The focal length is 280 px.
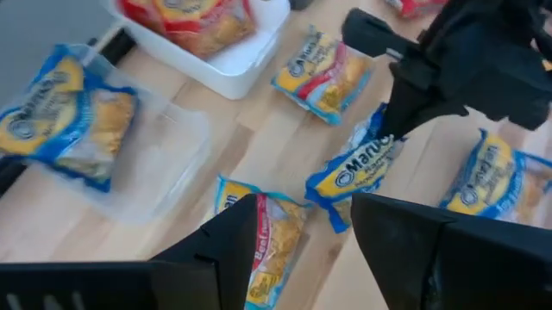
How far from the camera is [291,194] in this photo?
378mm

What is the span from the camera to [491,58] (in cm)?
18.6

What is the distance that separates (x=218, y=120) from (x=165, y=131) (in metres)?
0.074

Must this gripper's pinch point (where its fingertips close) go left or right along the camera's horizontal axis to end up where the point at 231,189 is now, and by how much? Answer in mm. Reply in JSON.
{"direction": "left", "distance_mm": 66}

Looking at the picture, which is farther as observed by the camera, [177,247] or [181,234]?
[181,234]

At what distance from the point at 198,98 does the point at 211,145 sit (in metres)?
0.075

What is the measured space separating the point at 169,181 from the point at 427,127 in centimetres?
38.2

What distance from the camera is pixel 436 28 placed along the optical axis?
225 mm

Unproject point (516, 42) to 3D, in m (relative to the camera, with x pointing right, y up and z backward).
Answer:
(0.159, 0.077, -0.185)

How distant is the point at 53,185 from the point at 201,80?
0.229 meters

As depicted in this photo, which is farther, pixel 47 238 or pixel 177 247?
pixel 47 238

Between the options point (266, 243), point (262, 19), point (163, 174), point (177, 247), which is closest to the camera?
point (177, 247)

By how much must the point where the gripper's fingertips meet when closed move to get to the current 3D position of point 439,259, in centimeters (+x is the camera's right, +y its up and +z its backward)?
(2.4, -0.3, 5.0)

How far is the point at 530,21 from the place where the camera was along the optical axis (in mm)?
189

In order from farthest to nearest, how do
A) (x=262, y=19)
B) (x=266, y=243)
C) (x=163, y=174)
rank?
(x=262, y=19) → (x=163, y=174) → (x=266, y=243)

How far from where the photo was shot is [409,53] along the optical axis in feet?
0.768

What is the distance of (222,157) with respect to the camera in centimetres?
38.1

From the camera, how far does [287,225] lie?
0.334m

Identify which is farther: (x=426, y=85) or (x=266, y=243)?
(x=266, y=243)

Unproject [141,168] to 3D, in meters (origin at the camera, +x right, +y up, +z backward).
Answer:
(-0.179, -0.014, -0.363)

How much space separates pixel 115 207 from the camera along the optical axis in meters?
0.344

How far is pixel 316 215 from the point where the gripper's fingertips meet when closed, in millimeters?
270

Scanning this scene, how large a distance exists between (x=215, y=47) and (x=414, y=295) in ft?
1.317

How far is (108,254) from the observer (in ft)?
1.069

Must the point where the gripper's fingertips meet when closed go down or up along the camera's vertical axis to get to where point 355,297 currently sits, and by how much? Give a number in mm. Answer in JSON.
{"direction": "down", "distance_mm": 154}

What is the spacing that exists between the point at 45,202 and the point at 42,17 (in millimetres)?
304

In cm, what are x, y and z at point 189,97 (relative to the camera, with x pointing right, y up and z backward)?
(-12.8, 8.6, -40.0)
